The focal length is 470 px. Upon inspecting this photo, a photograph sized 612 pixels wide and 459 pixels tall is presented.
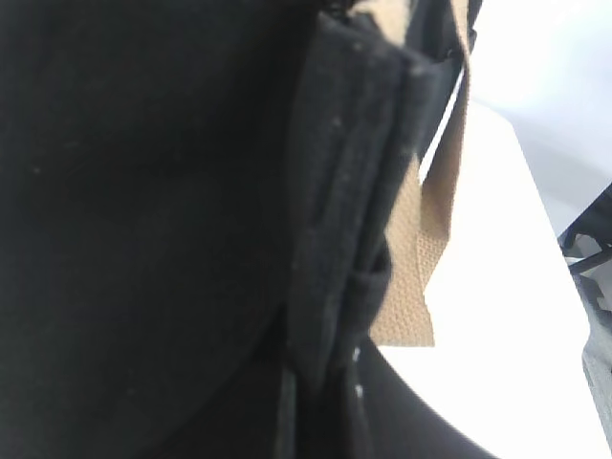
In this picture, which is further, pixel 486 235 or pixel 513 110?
pixel 513 110

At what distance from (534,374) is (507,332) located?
22 mm

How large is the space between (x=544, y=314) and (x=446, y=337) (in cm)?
7.9

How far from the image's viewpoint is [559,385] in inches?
8.89

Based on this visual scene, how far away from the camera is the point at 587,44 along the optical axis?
406mm

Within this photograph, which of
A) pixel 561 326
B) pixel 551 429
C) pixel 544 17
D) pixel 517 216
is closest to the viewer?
pixel 551 429

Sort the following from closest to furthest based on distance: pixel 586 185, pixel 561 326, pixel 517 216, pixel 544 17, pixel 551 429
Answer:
pixel 551 429 < pixel 561 326 < pixel 517 216 < pixel 544 17 < pixel 586 185

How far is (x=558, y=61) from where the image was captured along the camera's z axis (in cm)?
41.9

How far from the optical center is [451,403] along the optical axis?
0.19 m

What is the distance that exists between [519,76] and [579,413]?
315 mm

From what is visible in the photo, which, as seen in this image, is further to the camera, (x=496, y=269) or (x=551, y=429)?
(x=496, y=269)

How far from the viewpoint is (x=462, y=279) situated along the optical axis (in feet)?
0.81

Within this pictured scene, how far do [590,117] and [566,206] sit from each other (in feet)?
0.35

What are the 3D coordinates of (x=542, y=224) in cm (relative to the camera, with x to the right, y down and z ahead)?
(15.9, 0.5, 32.2)

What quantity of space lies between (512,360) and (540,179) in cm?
33.0

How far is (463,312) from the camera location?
0.756 ft

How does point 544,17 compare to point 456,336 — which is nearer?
point 456,336

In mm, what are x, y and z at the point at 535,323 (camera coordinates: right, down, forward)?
(119, 56, 249)

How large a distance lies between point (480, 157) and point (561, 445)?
20.4 centimetres

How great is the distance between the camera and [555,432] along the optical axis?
205 mm

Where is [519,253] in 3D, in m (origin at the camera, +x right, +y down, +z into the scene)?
(0.128, 0.023, 0.286)

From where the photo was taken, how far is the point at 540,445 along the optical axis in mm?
197

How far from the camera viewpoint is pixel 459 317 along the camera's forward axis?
22.7 centimetres
